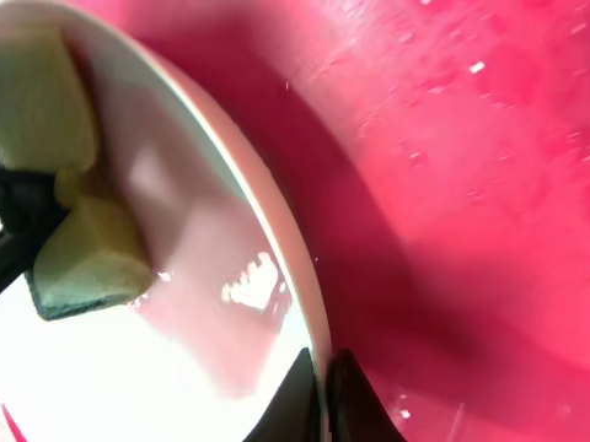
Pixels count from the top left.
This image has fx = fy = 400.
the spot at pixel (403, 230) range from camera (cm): 8.3
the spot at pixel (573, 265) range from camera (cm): 6.7
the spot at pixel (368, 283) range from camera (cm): 9.1
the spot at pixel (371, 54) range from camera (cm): 7.8
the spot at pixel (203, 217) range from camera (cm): 11.1
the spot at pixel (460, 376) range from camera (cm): 8.4
